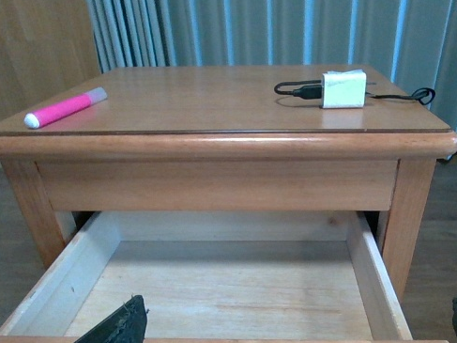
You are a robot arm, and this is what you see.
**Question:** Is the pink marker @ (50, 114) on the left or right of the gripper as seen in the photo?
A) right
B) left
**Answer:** B

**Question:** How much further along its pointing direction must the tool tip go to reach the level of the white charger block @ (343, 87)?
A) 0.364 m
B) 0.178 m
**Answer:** A

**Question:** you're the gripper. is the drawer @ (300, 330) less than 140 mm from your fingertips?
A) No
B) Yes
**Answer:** A

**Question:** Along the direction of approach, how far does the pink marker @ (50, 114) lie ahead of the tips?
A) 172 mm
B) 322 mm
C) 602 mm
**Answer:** B

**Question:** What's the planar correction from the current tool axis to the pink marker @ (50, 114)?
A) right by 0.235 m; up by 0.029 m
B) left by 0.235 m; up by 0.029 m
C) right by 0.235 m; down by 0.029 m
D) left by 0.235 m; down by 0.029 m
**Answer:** D

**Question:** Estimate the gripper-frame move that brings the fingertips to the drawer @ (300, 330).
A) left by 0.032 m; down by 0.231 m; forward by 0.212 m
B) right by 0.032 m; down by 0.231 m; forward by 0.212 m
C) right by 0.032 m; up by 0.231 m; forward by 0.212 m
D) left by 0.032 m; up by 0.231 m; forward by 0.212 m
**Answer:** B

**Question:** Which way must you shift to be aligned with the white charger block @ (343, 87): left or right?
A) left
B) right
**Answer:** B

